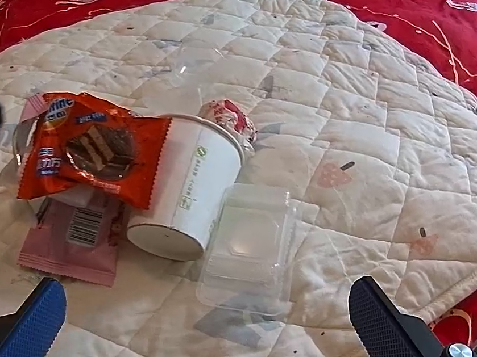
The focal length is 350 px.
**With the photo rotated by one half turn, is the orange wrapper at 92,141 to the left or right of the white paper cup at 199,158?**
Right.

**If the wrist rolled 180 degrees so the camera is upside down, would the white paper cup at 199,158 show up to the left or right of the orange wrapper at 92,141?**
Left.

